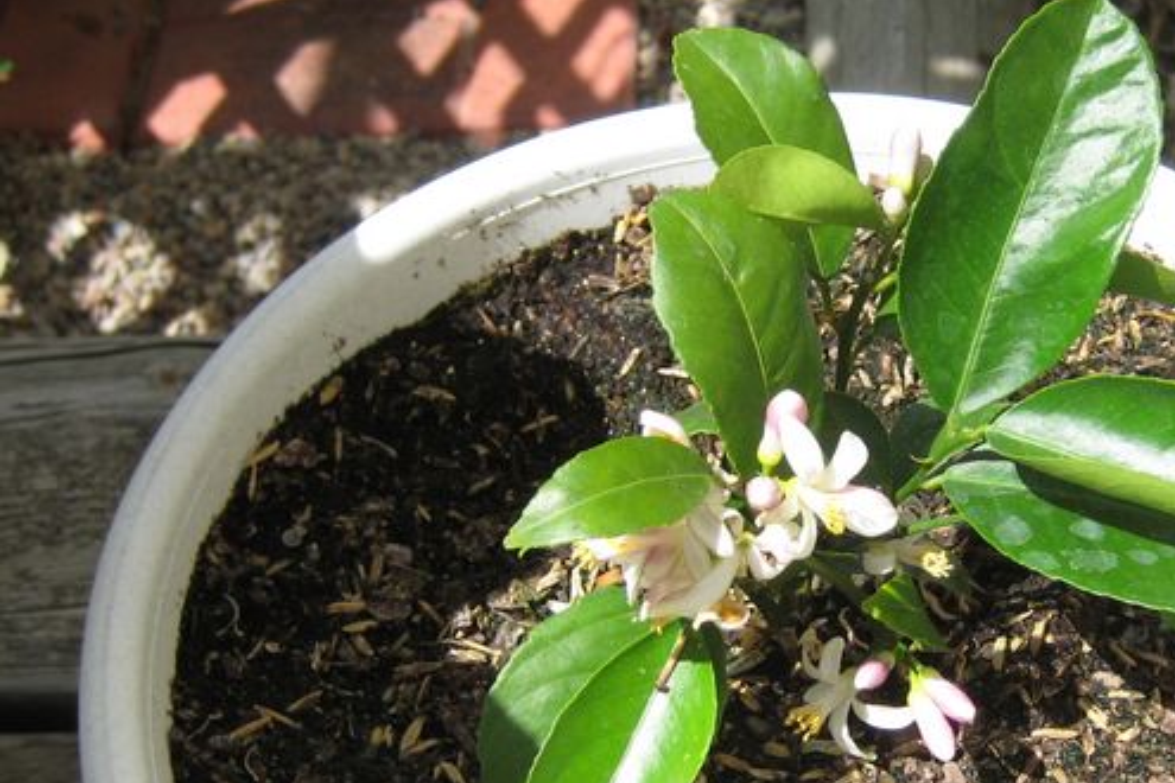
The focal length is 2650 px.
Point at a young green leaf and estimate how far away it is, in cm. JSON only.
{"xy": [1142, 549], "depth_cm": 63.9}
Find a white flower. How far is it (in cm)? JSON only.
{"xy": [820, 482], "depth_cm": 62.6}
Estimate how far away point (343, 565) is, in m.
0.774
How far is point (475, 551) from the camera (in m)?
0.780
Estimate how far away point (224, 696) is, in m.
0.749
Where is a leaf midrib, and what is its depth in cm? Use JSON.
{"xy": [1002, 252], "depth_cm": 65.5}
